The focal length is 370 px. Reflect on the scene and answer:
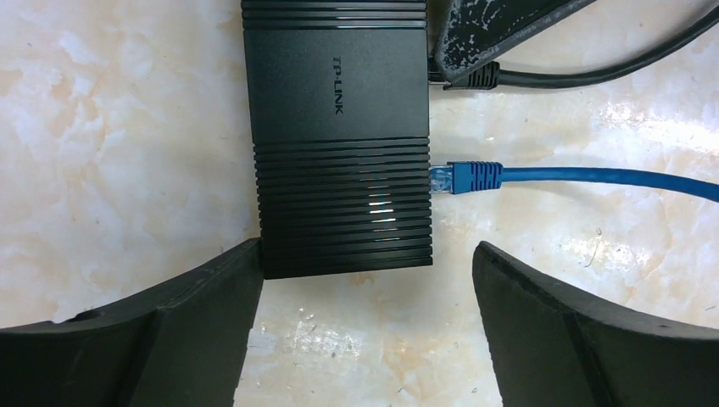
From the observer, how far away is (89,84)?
0.142m

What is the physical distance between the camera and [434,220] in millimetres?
171

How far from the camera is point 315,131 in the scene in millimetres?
131

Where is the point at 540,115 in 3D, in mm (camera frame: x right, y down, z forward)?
(82, -41, 170)

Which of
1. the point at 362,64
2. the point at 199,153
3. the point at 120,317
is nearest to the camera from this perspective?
the point at 120,317

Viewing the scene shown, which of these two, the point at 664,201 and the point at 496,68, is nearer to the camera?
the point at 496,68

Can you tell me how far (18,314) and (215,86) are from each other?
12.6 centimetres

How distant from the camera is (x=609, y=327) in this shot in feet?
0.219

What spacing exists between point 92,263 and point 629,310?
18.8 cm

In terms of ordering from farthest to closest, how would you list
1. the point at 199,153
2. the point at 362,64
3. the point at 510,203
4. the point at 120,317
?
1. the point at 510,203
2. the point at 199,153
3. the point at 362,64
4. the point at 120,317

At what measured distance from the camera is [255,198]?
0.158 m

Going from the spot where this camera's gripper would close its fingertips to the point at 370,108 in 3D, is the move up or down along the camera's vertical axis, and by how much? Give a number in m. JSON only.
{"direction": "up", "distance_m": 0.054}

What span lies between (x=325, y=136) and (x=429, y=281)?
0.087 m

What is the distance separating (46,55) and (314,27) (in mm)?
106

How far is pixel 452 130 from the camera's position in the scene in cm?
16.5

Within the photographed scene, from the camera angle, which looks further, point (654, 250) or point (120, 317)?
point (654, 250)

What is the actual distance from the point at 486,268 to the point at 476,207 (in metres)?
0.047

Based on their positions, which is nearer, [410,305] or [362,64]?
[362,64]

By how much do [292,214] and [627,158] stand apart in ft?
0.543

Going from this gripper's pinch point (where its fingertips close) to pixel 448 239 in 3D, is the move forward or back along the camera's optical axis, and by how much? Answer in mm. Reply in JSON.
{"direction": "forward", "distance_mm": 24}

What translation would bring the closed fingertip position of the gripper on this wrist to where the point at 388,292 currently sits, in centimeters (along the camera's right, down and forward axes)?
(1.1, 2.3, 2.4)

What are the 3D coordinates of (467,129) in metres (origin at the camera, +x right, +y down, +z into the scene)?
(0.046, -0.034, 0.166)

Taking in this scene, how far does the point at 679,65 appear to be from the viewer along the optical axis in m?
0.176

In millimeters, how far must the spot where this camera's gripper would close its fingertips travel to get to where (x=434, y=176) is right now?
41

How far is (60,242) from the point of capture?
150 millimetres

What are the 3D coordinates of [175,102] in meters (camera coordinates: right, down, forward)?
(-0.077, -0.041, 0.148)

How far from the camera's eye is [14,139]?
0.142 metres
